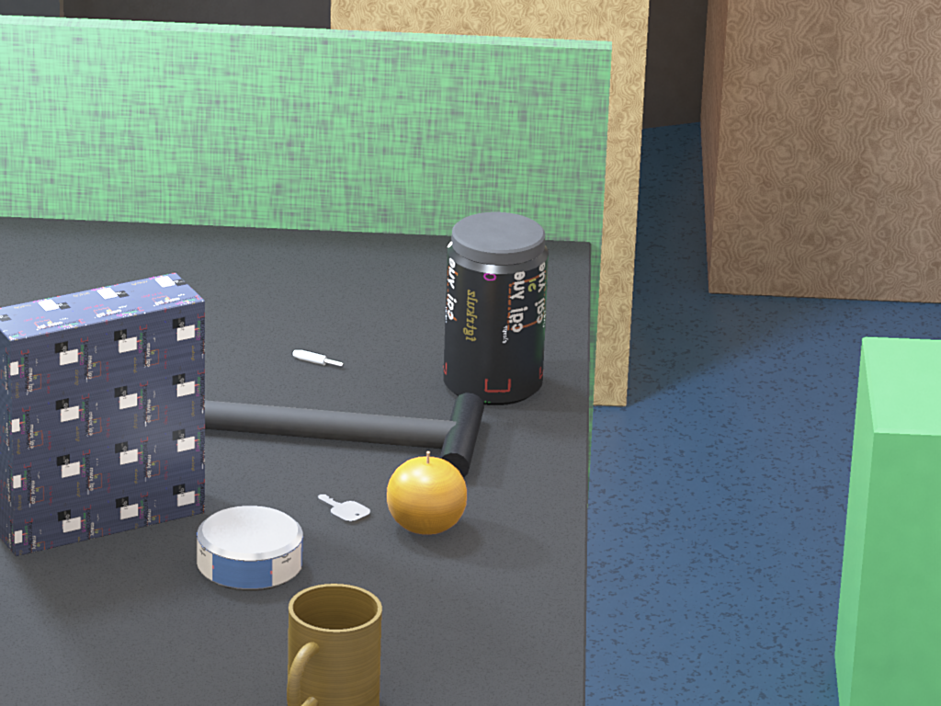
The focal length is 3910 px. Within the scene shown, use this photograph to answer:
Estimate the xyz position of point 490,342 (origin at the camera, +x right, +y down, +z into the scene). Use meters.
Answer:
(0.017, -0.009, 3.393)

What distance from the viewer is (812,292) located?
5.65 m

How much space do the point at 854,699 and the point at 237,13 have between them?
178.8 cm

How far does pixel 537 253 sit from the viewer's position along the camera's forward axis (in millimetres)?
3377

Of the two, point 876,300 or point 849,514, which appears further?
point 876,300

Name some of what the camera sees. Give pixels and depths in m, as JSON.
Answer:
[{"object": "plug", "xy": [315, 358], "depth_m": 3.483}, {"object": "mug", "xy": [334, 647], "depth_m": 2.921}]

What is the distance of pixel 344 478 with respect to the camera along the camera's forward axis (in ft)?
10.83

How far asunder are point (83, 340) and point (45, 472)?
117mm

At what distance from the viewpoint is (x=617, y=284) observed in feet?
17.24

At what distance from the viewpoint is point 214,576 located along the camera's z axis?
3132 mm

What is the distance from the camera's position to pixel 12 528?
3.16 meters

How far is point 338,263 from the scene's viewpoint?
3.67 metres

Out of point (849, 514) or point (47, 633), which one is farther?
point (849, 514)

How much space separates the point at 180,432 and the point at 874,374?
147.1 centimetres

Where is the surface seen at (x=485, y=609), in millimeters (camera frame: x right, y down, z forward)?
(12, 204, 3119)

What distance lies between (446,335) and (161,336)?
36.2cm

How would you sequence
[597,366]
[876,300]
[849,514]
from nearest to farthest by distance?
1. [849,514]
2. [597,366]
3. [876,300]

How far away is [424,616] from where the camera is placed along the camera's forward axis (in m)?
3.11
